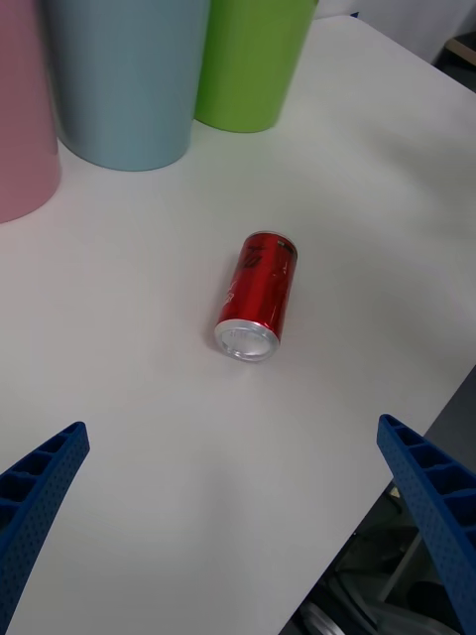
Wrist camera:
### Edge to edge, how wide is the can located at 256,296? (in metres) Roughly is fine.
It measures about 0.05 metres.

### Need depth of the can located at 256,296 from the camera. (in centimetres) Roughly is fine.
The depth is 30 centimetres.

